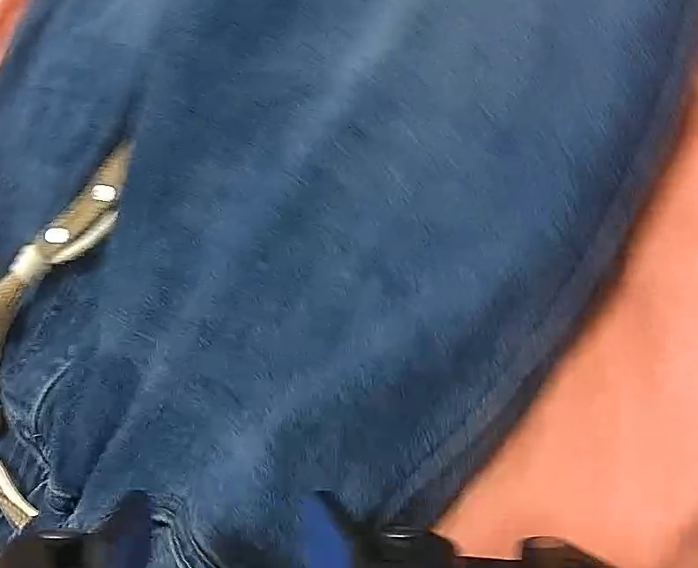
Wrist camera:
Estimate how far from the lens the spot at pixel x=281, y=175 is. I need it in cm. Number only.
Answer:
22.3
From this vantage point, how far off is the spot at pixel x=406, y=257? I need it in cm. Number only.
Answer:
18.3
Determine whether the spot at pixel x=493, y=57 or the spot at pixel x=674, y=19 is closer to the camera.
Answer:
spot at pixel x=674, y=19
What's the distance from my viewpoint to the spot at pixel x=181, y=344? I need it in cm. Number only.
Answer:
23.0
Tell me the distance from the camera to the spot at pixel x=568, y=56. I need it in cm. Number only.
Answer:
16.9
Determine whether the spot at pixel x=516, y=157 is positioned at a distance of less than 20 cm from the camera.
Answer:
Yes
Taking depth into account, what's the distance between the spot at pixel x=406, y=257 and the spot at pixel x=516, y=157? I need it in cm. Number only.
Answer:
4.1
